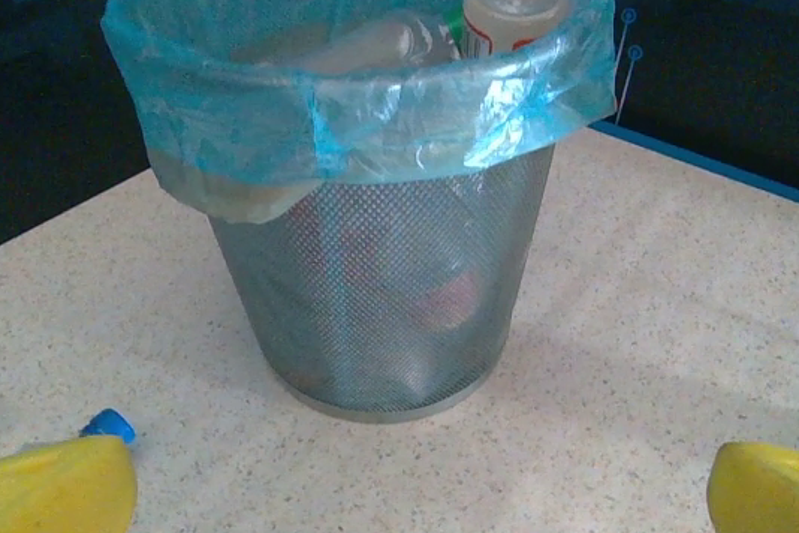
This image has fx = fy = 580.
Between the bin at 377,288 and the blue cap at 108,422, the object the gripper's fingertips would have to travel a shorter distance to reach is the bin.
From the blue cap at 108,422, the spot where the light-blue plastic bag at 232,123 is lies, in the camera's frame, 0.131 m right, 0.167 m up and 0.152 m back.
